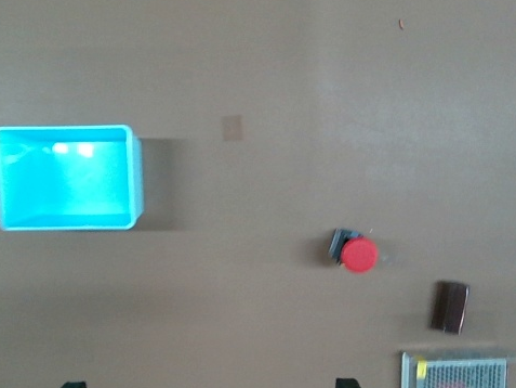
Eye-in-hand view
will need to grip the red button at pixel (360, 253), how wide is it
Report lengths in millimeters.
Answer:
Around 40 mm across.
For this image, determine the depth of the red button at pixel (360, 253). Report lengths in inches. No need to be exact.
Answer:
The red button at pixel (360, 253) sits about 18 in away.
